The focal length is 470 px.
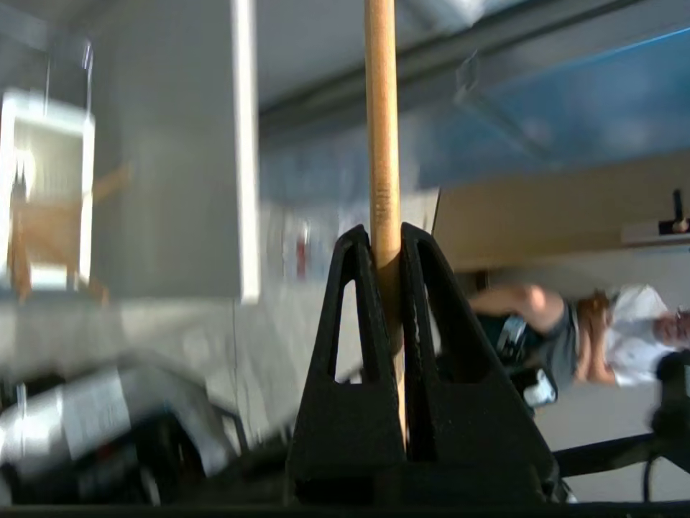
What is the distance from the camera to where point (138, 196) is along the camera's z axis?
0.408m

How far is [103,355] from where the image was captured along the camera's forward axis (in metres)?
1.011

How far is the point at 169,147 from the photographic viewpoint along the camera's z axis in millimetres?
382

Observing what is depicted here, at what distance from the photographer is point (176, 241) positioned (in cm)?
36.6

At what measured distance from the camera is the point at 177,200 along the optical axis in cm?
36.8

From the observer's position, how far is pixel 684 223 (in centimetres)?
154.7

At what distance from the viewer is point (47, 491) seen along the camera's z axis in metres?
0.660
